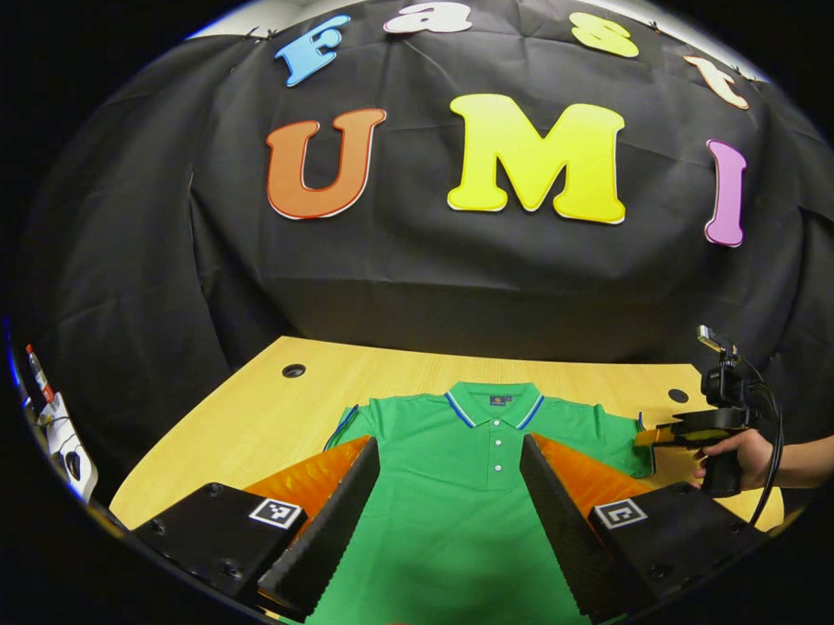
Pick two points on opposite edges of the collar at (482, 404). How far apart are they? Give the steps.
Physical size ≈ 14.9 cm
Edge pixels: (449, 404), (539, 406)
Apparent size = √((539 − 449)² + (406 − 404)²) = 90 px
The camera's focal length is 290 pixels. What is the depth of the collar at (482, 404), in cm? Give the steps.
Depth = focal length × physical size / apparent size = 290 × 14.9 / 90 = 48.0 cm
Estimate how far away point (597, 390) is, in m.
0.509
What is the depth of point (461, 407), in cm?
45.7
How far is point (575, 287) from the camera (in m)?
0.528
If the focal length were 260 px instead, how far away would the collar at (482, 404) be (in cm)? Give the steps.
Depth = focal length × physical size / apparent size = 260 × 14.9 / 90 = 43.0 cm
